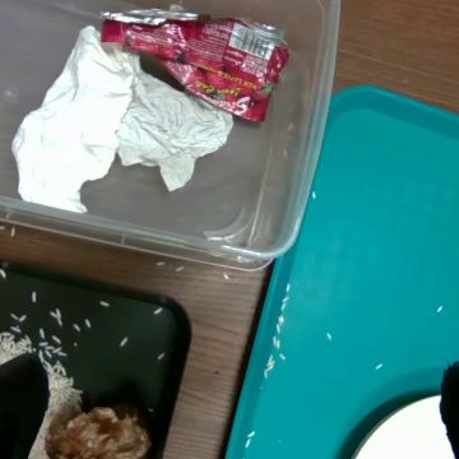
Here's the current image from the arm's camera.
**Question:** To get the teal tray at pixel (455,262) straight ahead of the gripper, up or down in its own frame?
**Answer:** Down

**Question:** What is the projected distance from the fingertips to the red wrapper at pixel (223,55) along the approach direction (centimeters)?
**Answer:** Roughly 27.1 cm

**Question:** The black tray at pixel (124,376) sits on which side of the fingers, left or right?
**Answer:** Left

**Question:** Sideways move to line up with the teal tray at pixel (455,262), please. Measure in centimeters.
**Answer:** 18.0 cm right

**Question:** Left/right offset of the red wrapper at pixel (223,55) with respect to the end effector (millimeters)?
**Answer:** 17 mm left

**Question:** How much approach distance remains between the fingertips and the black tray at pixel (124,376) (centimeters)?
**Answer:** Roughly 15.3 cm

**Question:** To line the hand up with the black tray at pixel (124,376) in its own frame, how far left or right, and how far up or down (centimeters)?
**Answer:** 8.8 cm left, 15.7 cm down

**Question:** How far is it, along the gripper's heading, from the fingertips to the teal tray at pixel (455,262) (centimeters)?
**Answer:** Roughly 23.5 cm

